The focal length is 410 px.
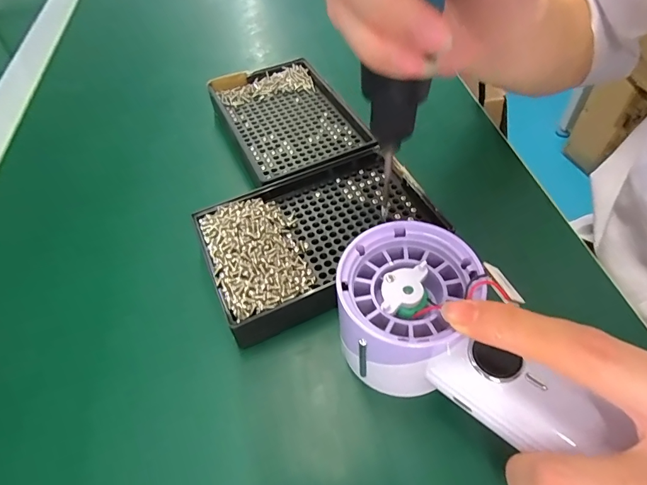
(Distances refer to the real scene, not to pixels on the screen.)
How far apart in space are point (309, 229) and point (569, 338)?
0.155 meters

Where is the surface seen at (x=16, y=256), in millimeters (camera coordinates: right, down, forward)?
(-303, 13, 420)

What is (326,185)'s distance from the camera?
0.273 m

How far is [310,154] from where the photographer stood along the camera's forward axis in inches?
11.65

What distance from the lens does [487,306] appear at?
0.151 metres

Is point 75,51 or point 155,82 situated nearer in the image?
point 75,51

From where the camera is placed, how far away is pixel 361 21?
140 millimetres

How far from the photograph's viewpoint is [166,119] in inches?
23.77

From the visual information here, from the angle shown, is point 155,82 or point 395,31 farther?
point 155,82

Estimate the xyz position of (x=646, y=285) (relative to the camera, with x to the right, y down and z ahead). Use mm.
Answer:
(210, 28, 254)

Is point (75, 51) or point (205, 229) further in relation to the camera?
point (75, 51)

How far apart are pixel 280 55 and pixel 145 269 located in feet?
1.063

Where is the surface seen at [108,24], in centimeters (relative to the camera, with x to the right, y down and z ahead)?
(-28.1, -28.6, 54.9)

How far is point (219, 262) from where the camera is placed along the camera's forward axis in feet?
0.744

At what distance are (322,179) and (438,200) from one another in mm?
153

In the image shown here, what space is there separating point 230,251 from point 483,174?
0.248m

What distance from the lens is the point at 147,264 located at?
1.830ft

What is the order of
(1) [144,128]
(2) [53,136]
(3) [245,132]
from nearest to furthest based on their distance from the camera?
(3) [245,132] → (2) [53,136] → (1) [144,128]

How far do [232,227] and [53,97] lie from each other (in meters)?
0.312

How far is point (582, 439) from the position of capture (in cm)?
14.2

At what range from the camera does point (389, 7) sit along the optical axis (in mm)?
134

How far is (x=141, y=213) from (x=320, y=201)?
377mm

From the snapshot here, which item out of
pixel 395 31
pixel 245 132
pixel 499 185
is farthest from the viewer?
pixel 499 185
